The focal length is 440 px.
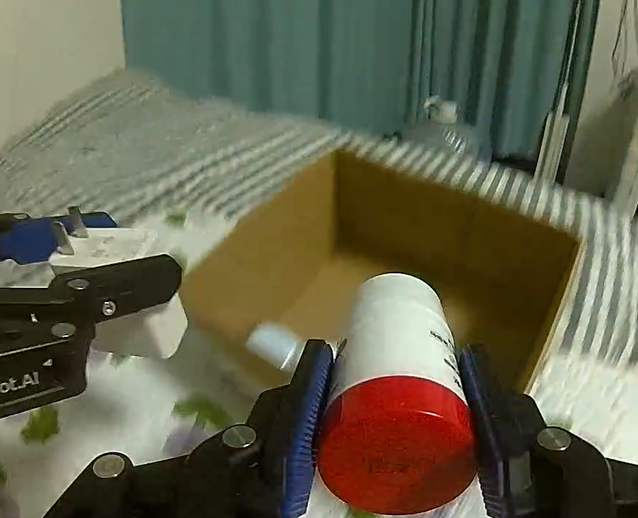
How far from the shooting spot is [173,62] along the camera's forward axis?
3.702 ft

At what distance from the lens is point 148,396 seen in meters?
0.332

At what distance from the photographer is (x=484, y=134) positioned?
213.3cm

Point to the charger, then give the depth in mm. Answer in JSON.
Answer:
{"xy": [140, 331], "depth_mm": 173}

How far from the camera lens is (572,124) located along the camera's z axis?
5.878ft

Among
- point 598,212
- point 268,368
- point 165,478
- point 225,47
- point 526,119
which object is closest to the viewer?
point 165,478

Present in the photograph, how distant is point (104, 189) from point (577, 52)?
201.9 cm

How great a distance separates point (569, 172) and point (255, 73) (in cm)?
156.0

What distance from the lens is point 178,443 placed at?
30.3 centimetres

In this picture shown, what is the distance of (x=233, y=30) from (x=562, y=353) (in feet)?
4.236

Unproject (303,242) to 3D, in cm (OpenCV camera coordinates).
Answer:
(-1.3, -1.4, 38.3)

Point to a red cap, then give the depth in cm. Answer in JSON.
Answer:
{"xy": [397, 381], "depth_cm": 8.9}

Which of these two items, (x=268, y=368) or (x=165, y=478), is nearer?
(x=165, y=478)

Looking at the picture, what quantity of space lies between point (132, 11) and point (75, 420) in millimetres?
996

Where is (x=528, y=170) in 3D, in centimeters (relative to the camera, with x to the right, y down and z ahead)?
(107.2, -45.6, 208.4)

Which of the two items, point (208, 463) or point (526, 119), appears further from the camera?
point (526, 119)

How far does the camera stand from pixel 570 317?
344mm

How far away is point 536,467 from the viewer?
0.067m

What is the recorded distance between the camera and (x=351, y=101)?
6.069 ft
